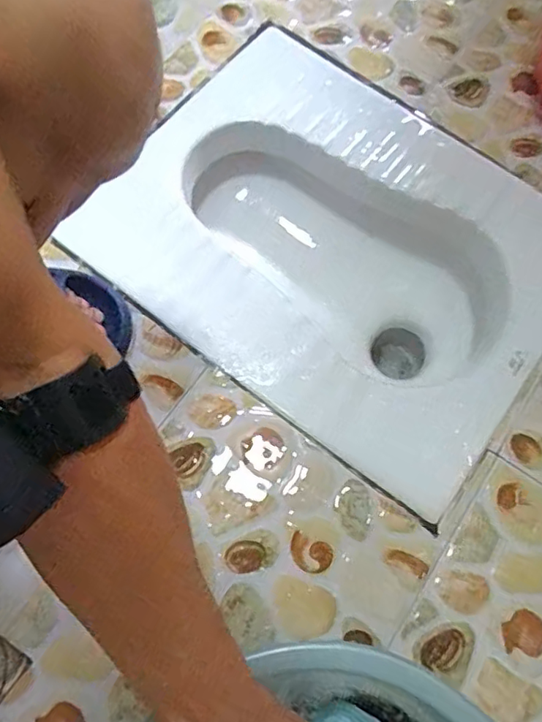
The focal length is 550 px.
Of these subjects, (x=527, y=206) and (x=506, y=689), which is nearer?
(x=506, y=689)

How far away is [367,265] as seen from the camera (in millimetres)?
782

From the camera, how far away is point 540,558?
524 millimetres

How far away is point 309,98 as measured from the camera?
0.73 m

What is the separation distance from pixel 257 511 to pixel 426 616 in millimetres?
185

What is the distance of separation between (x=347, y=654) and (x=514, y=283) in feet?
1.69

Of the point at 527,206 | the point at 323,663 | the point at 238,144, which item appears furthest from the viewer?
the point at 238,144

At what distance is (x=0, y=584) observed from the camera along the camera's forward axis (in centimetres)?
50.4

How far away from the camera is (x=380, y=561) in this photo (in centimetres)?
51.6

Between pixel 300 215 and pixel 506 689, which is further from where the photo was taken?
pixel 300 215

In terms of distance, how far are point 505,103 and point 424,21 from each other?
0.588 feet

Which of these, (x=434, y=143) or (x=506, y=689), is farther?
(x=434, y=143)

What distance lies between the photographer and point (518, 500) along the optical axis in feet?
1.77

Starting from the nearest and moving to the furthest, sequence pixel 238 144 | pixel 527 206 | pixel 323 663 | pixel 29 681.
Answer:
pixel 323 663, pixel 29 681, pixel 527 206, pixel 238 144

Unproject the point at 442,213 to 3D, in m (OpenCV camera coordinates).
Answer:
(0.214, -0.183, 0.677)

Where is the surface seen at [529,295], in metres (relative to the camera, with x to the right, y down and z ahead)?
(0.335, -0.084, 0.702)

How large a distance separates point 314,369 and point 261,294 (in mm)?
107

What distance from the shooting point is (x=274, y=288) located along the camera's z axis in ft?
2.06

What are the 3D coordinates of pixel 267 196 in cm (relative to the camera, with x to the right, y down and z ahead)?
(-0.4, -23.3, 78.1)

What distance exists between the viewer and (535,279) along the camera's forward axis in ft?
2.26

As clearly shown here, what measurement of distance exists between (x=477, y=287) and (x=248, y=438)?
388mm

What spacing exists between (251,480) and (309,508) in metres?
0.06

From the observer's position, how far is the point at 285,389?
57.8 centimetres
